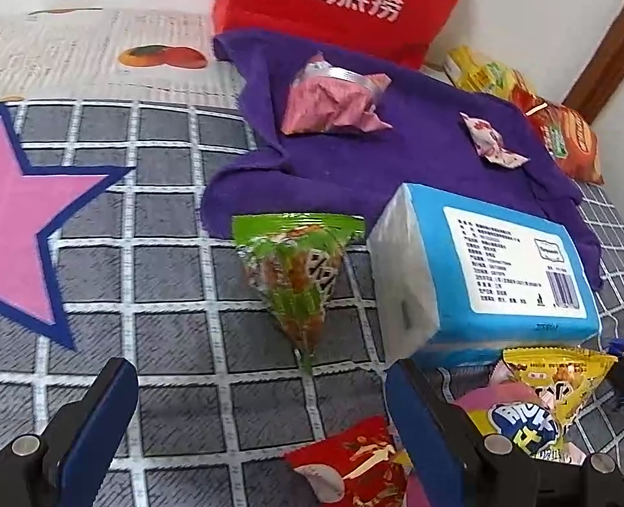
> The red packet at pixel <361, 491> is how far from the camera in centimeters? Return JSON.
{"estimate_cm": 14.7}
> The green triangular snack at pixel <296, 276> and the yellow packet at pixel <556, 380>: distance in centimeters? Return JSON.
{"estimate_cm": 16.6}
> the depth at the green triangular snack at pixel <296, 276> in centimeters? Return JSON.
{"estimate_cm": 16.9}
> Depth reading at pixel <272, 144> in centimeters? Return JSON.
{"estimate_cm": 21.8}
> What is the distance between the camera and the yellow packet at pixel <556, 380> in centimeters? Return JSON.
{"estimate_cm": 19.3}
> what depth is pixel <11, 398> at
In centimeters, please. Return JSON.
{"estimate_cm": 13.1}
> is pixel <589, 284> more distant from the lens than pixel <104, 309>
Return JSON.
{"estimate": true}
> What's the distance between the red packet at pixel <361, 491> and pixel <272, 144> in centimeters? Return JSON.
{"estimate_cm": 18.2}
